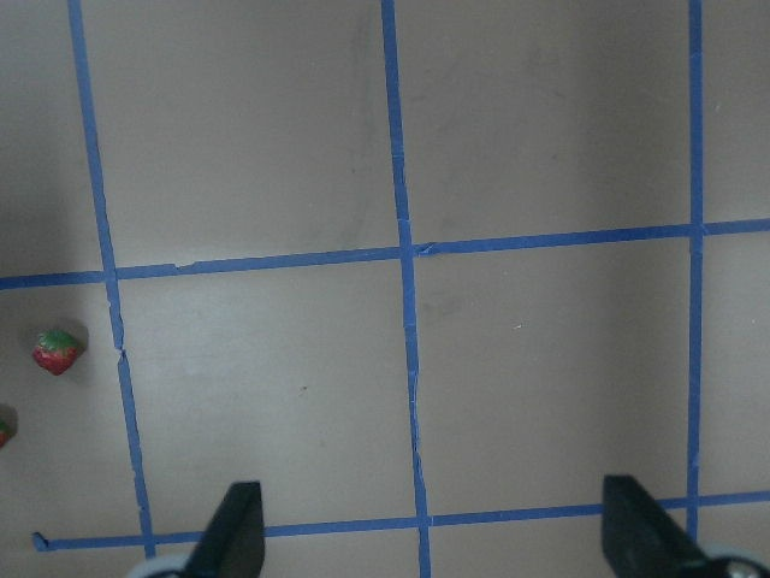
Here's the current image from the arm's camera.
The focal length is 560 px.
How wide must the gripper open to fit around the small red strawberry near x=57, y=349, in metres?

0.03 metres

